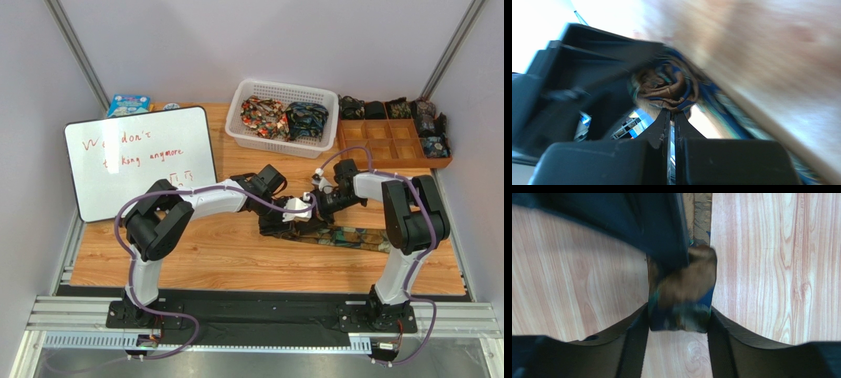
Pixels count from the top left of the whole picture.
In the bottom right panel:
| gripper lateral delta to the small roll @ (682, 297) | right 3 millimeters |
